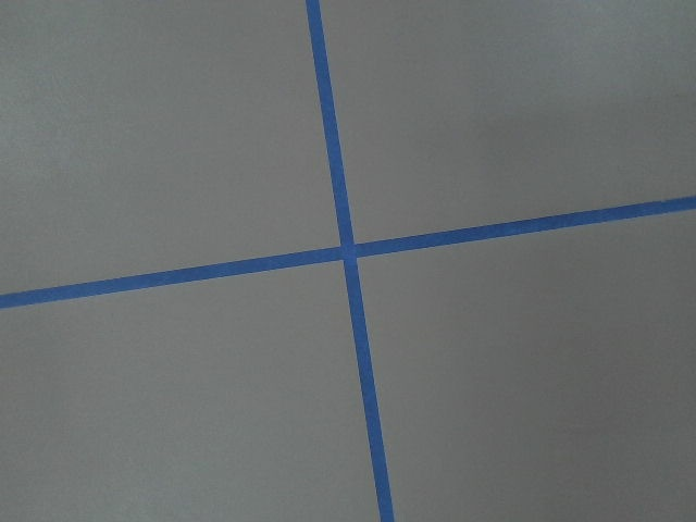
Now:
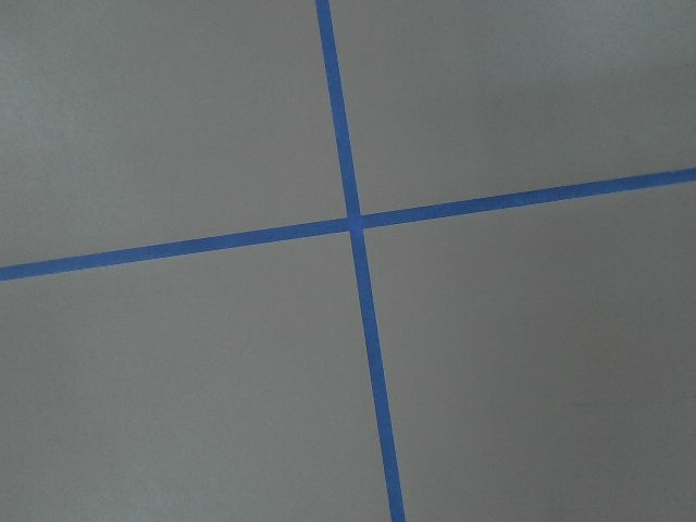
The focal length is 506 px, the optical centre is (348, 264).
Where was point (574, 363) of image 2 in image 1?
[565, 391]
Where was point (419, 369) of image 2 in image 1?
[412, 397]
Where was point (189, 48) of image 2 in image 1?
[183, 76]
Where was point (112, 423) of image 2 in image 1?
[106, 451]
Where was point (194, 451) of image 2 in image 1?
[188, 479]
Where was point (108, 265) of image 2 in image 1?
[102, 294]
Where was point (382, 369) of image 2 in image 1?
[375, 397]
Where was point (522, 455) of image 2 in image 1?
[513, 481]
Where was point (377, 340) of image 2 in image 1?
[371, 368]
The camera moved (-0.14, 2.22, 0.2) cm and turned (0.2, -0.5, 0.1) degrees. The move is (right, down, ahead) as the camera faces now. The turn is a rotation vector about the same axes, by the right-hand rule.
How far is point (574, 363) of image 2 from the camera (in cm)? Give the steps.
Match in image 1: (565, 391)
Lens distortion: small
Corrected for the turn = (565, 391) rotated by (-0.2, 0.5, -0.1) degrees = (571, 393)
Disparity in y = 393 - 363 = 30 px
Pixels from centre = 393 - 264 = 129 px
Depth = (focal length * move down - pixels from centre * move ahead) / disparity = (506 * 2.22 - 129 * 0.2) / 30 = (1123.32 - 25.8) / 30 = 1097.52 / 30 = 36.6 cm
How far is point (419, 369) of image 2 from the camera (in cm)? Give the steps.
Match in image 1: (412, 397)
Lens distortion: small
Corrected for the turn = (412, 397) rotated by (-0.2, 0.5, -0.1) degrees = (417, 399)
Disparity in y = 399 - 369 = 30 px
Pixels from centre = 399 - 264 = 135 px
Depth = (focal length * move down - pixels from centre * move ahead) / disparity = (506 * 2.22 - 135 * 0.2) / 30 = (1123.32 - 27) / 30 = 1096.32 / 30 = 36.5 cm
